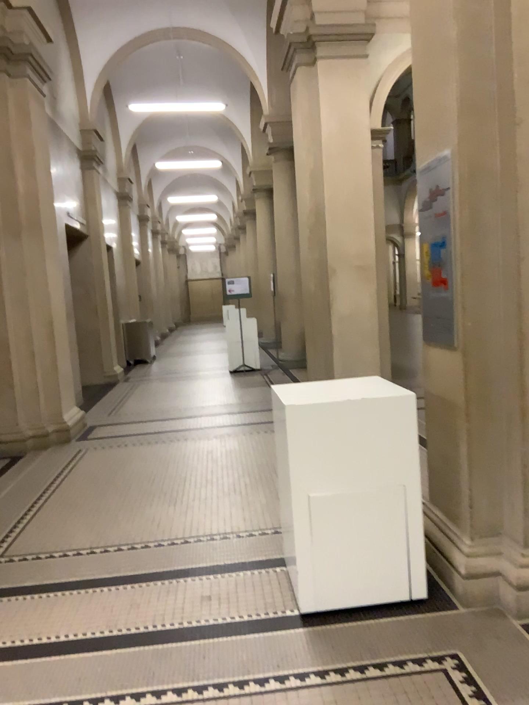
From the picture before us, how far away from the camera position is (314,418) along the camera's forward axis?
263cm

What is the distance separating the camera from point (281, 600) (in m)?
2.87

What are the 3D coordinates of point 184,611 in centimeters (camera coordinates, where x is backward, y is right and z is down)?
(-283, -39, 125)

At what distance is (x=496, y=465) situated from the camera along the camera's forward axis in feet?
8.95

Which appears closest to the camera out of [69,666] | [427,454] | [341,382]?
[69,666]

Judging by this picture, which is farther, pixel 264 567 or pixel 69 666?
pixel 264 567

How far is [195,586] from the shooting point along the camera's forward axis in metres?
3.06

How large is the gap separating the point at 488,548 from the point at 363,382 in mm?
964

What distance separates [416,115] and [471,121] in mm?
469

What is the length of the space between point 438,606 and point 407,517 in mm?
439

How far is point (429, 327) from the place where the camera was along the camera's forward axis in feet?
9.81

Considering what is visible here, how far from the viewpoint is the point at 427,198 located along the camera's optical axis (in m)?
2.80

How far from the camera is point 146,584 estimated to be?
123 inches

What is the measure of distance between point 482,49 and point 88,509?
3729mm

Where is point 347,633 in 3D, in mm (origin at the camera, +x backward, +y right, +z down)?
(-2564, 354, 1230)

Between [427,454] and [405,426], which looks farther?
[427,454]

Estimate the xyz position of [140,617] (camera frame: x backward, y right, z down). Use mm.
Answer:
(-2807, -595, 1268)

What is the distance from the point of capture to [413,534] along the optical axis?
8.96 ft

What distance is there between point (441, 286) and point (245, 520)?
6.64ft

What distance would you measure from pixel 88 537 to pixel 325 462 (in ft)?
6.39

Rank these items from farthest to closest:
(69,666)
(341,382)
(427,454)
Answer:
(427,454), (341,382), (69,666)

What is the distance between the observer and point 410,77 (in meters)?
3.10
